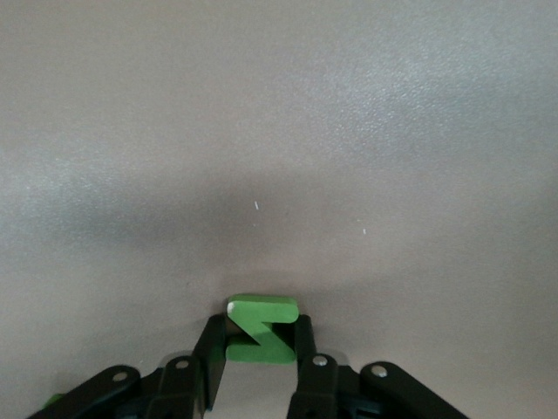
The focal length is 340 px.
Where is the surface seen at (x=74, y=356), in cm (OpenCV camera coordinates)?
(-9.8, 6.9, 15.9)

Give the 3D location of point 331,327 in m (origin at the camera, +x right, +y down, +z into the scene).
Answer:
(0.024, 0.054, 0.157)

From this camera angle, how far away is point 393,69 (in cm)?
14.0

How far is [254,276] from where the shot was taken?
0.15m

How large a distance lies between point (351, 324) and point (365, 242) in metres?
0.04

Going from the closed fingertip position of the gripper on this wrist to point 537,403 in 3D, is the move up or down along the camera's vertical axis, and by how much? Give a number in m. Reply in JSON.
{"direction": "down", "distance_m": 0.033}

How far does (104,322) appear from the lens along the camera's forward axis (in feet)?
0.51

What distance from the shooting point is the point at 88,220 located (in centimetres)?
14.9

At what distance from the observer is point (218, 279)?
153mm

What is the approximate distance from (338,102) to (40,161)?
0.431ft

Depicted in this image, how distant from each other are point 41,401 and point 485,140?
9.40 inches

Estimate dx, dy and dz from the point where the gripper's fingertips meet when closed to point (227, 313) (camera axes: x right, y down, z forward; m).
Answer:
(-0.013, -0.014, -0.015)

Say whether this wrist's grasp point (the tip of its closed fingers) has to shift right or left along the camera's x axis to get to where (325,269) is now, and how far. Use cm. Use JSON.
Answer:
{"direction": "right", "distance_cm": 3.1}

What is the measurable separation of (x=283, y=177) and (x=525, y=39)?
11.5 cm

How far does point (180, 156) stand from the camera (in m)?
0.14

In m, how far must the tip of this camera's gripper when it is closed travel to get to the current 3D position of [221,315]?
0.02

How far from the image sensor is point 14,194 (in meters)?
0.15

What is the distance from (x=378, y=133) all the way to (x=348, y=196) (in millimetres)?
30

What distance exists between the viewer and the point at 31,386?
0.528 ft

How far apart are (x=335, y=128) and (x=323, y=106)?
10 mm

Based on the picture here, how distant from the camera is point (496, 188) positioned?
147mm

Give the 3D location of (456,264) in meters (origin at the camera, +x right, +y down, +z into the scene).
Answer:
(0.080, 0.024, 0.152)
